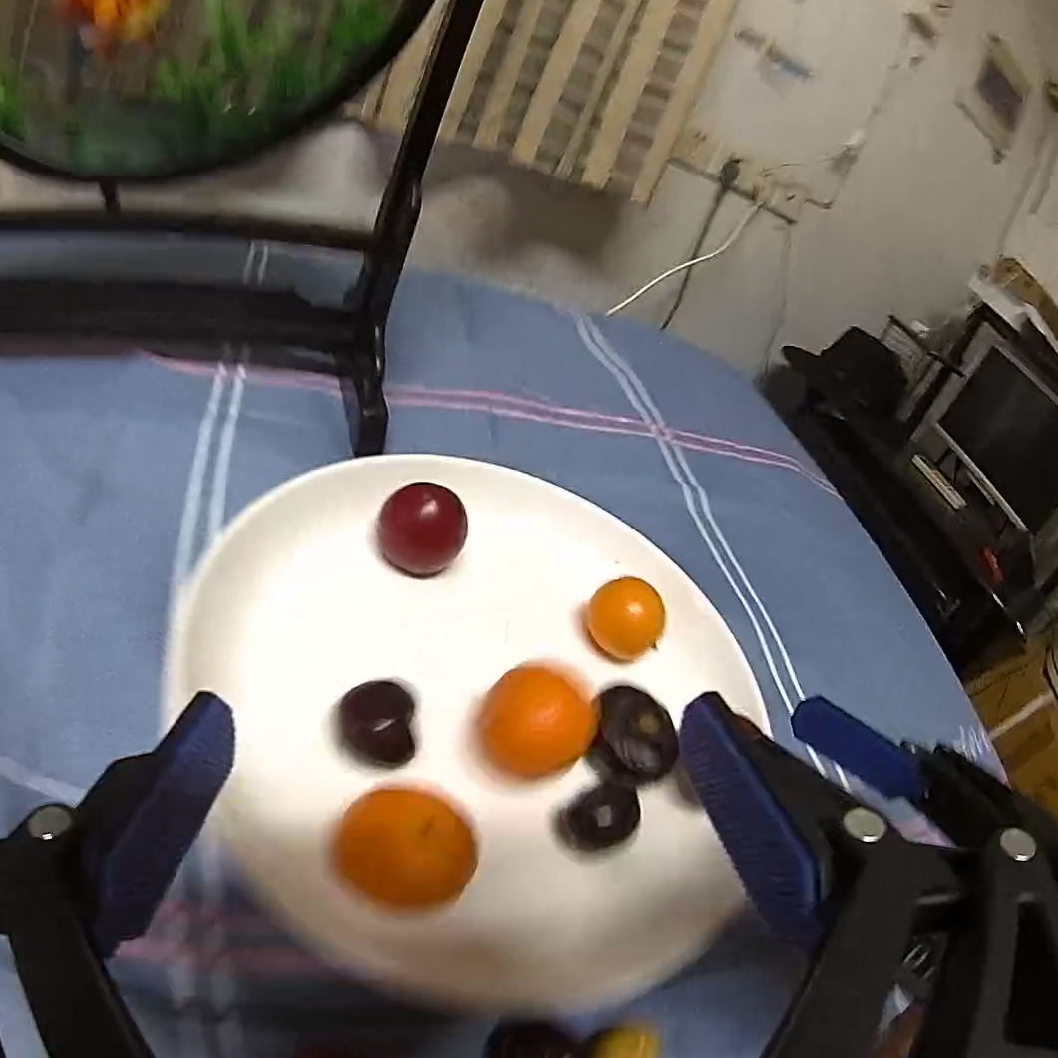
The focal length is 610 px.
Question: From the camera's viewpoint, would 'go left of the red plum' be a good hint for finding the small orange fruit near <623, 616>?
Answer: no

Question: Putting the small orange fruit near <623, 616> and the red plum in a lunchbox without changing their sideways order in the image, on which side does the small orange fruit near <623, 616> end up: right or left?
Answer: right

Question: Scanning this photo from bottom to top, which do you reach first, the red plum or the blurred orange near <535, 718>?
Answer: the blurred orange

